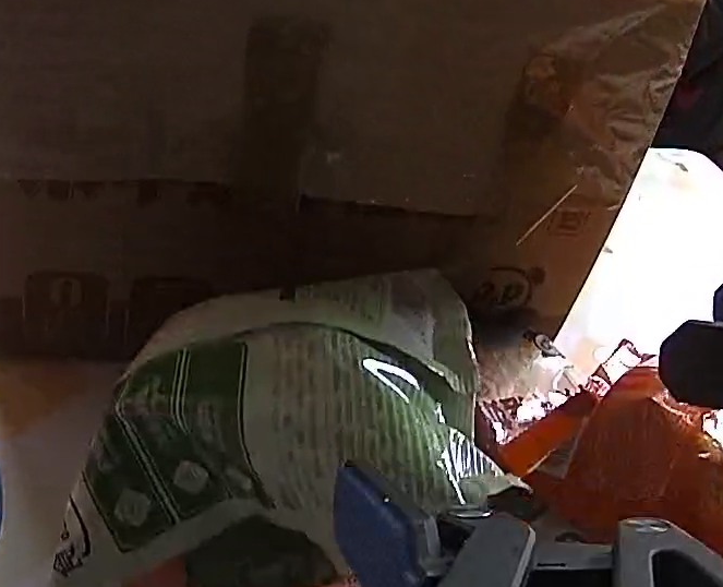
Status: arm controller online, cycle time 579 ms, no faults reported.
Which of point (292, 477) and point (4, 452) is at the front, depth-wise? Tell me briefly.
Point (292, 477) is in front.
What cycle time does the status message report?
579 ms
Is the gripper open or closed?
The gripper appears to be open, with its visible parts set apart from one another.
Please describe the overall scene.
A green and white printed plastic package lies in front of a shaded brown cardboard surface, with a shiny orange package to its right. Dark and blue parts of a gripper are visible along the lower and right edges. Most of the scene is dim, although a very bright area appears on the right side.
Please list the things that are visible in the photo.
The photo shows a brown cardboard box, a green and white plastic package, an orange package, and parts of a gripper.
